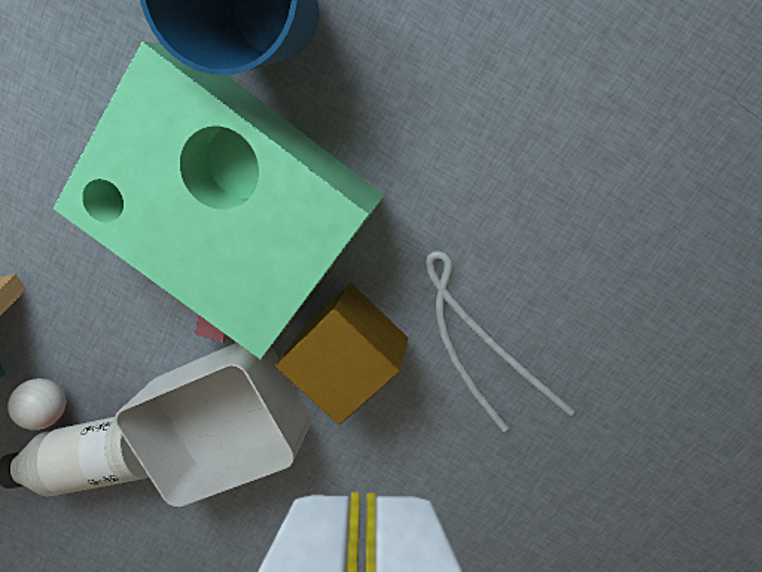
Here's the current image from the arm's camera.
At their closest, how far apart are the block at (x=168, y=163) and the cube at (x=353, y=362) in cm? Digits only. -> 1.1
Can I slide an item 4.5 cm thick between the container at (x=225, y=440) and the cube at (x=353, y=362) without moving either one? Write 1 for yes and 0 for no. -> 0
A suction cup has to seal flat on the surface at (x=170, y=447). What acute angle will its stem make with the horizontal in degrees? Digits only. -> 0
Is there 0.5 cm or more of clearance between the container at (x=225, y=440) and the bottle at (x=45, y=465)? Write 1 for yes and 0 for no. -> 1
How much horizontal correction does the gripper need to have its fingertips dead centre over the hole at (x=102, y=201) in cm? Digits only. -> 22.1
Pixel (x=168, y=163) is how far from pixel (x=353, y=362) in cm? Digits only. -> 17.7
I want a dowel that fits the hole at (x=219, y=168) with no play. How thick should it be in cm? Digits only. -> 5.2
